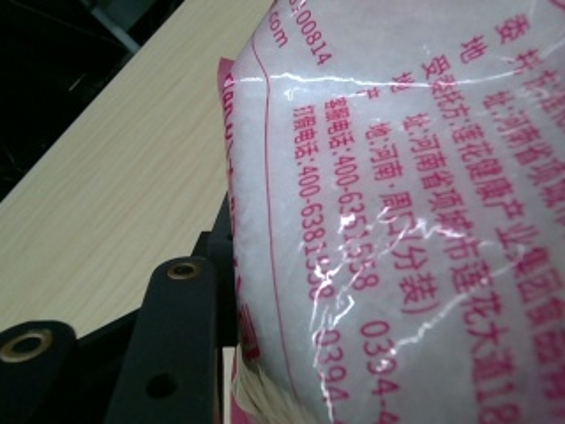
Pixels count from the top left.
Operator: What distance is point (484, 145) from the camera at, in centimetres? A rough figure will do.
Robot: I'd estimate 7 centimetres.
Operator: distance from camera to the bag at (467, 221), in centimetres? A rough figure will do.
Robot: Looks like 6 centimetres.
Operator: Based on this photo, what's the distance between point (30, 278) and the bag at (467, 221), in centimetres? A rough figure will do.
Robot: They're about 37 centimetres apart.
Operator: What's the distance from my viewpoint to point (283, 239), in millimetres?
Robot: About 73 millimetres from the camera.
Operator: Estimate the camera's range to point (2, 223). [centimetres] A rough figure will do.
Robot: Around 41 centimetres.
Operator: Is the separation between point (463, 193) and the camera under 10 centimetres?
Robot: Yes.
